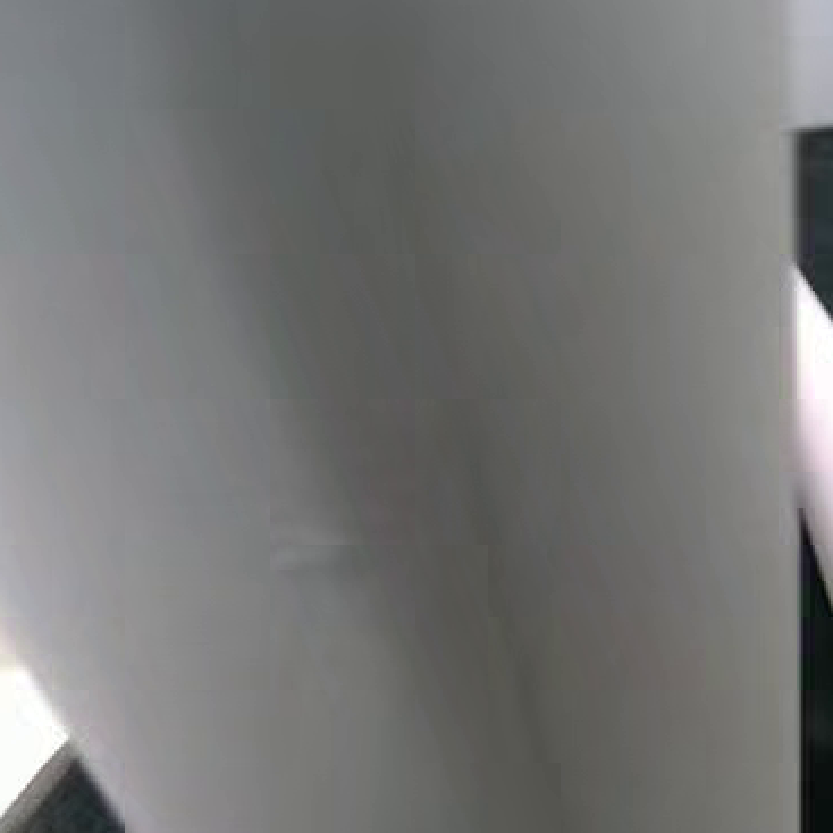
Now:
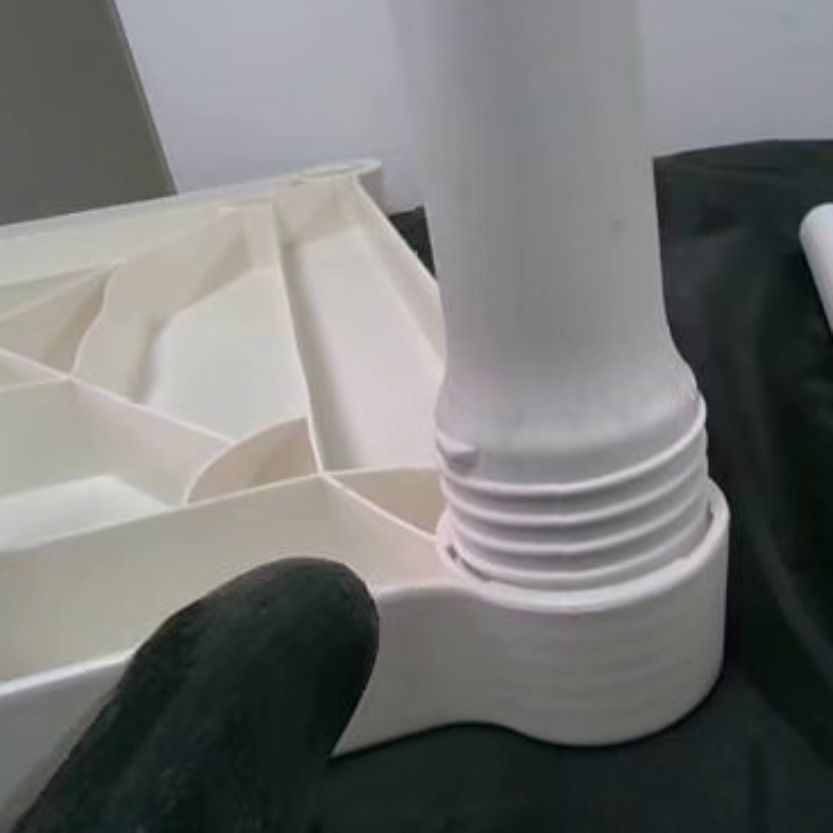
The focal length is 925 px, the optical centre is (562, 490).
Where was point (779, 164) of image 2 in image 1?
hidden
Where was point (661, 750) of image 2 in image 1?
out of view
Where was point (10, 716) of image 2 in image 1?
out of view
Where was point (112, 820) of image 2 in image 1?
on the gripper
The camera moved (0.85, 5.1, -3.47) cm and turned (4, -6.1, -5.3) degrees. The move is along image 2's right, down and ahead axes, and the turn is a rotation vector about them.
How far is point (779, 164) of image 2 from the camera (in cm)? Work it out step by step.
In image 1: hidden, so can't triangulate
Depth by eye ≈ 44.7 cm
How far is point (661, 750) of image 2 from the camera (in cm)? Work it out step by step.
In image 1: out of view, so can't triangulate
Depth by eye ≈ 15.5 cm
